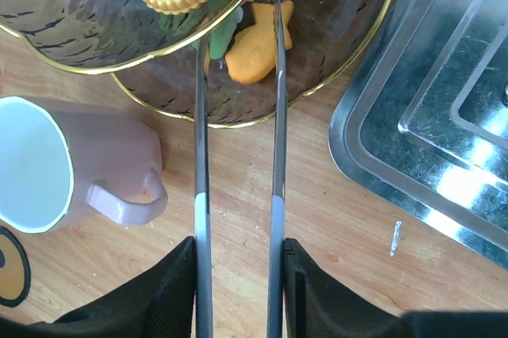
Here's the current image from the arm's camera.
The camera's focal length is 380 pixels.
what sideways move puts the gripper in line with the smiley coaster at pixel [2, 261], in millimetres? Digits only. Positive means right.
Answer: -276
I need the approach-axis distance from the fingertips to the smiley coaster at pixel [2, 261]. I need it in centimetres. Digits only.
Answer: 13.1
